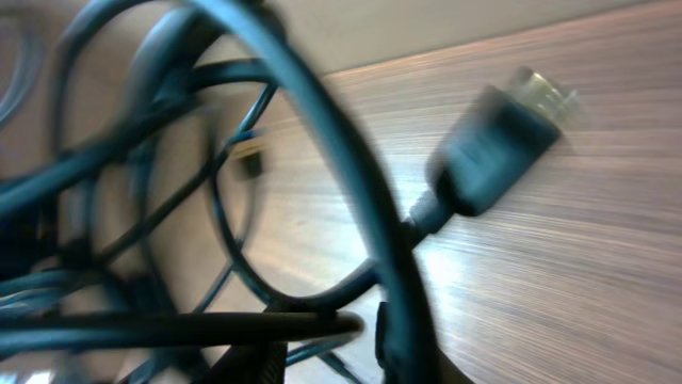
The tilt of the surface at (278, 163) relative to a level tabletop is 0°.
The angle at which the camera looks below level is 43°.
